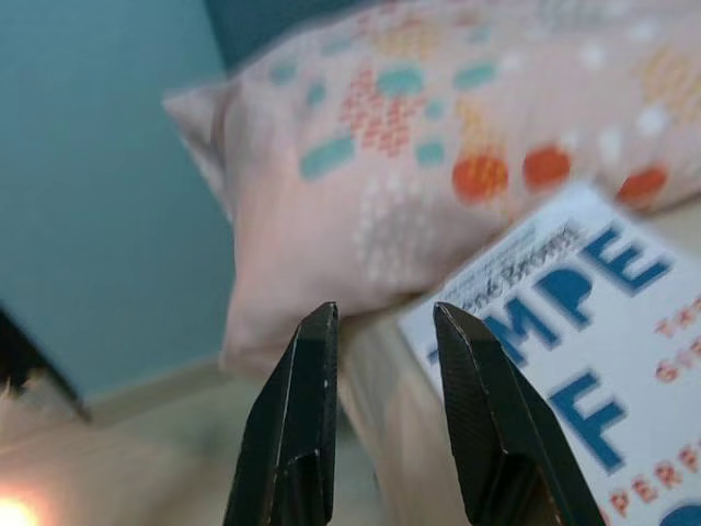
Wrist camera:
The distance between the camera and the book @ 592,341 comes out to 0.215 m.
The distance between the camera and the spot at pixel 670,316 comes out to 0.204 m.
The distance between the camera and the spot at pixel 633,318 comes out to 0.212 m.
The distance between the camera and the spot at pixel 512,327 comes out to 0.243 m.
